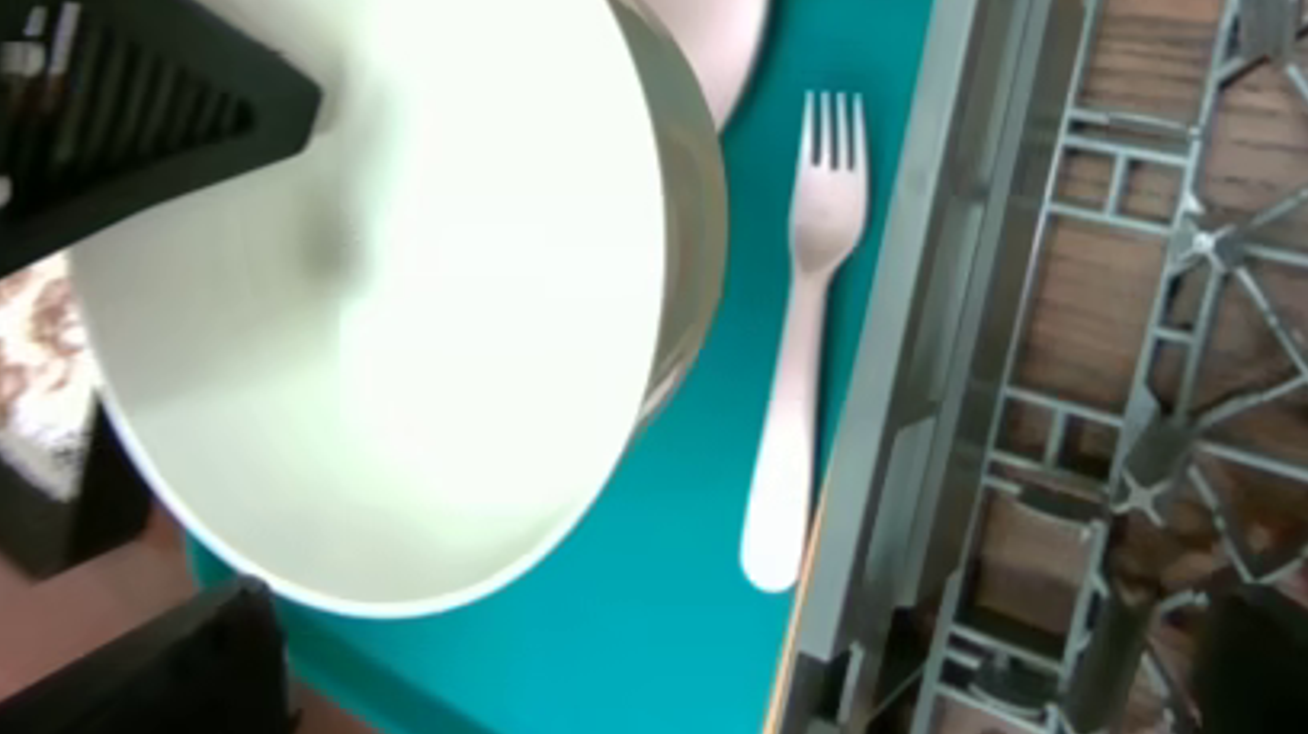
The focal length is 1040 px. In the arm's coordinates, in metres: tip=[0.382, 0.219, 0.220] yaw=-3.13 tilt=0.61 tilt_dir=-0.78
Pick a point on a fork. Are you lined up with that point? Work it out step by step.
Fork: pixel (831, 184)
Spot straight below the gripper: (1087, 379)
Offset right in the image ≈ -0.075 m
Offset up in the image ≈ 0.056 m
Image right, in the arm's axes = (cos(yaw), sin(yaw)) = (cos(-3.13), sin(-3.13)) = (-1.000, -0.012)
Image up, in the arm's axes = (-sin(yaw), cos(yaw)) = (0.012, -1.000)
Move = offset right × image right + offset up × image up = -0.075 × (-1.000, -0.012) + 0.056 × (0.012, -1.000) = (0.076, -0.055) m
Target = tip + move = (0.382, 0.219) + (0.076, -0.055) = (0.458, 0.164) m
Distance to move = √(0.076² + (-0.055)²) = 0.094 m
Lined up (within 0.02 m)? 0.094 ≥ 0.02, so no
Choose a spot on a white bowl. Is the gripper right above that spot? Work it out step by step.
White bowl: pixel (399, 322)
Spot straight below the gripper: (1087, 379)
Offset right in the image ≈ -0.113 m
Offset up in the image ≈ 0.020 m
Image right, in the arm's axes = (cos(yaw), sin(yaw)) = (cos(-3.13), sin(-3.13)) = (-1.000, -0.012)
Image up, in the arm's axes = (-sin(yaw), cos(yaw)) = (0.012, -1.000)
Move = offset right × image right + offset up × image up = -0.113 × (-1.000, -0.012) + 0.020 × (0.012, -1.000) = (0.113, -0.019) m
Target = tip + move = (0.382, 0.219) + (0.113, -0.019) = (0.495, 0.200) m
Distance to move = √(0.113² + (-0.019)²) = 0.115 m
Lined up (within 0.02 m)? 0.115 ≥ 0.02, so no
